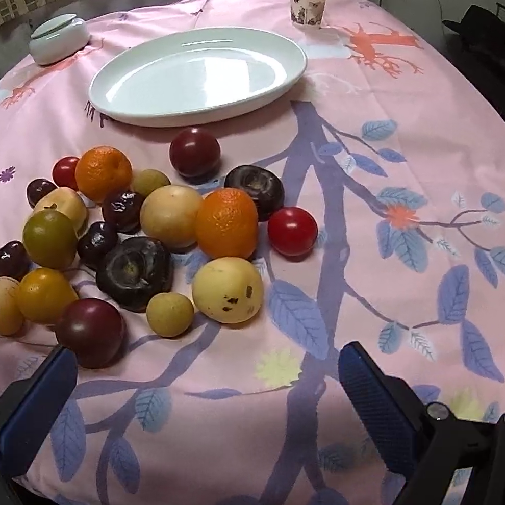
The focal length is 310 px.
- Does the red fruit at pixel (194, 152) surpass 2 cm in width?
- Yes
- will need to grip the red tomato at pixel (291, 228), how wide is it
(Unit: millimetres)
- 31 mm
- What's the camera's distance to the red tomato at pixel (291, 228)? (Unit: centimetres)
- 18.5 cm
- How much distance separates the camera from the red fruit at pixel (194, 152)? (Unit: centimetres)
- 23.0 cm
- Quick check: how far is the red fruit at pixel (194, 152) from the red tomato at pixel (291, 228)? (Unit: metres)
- 0.098 m
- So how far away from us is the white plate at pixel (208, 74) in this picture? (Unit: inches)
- 13.4 in
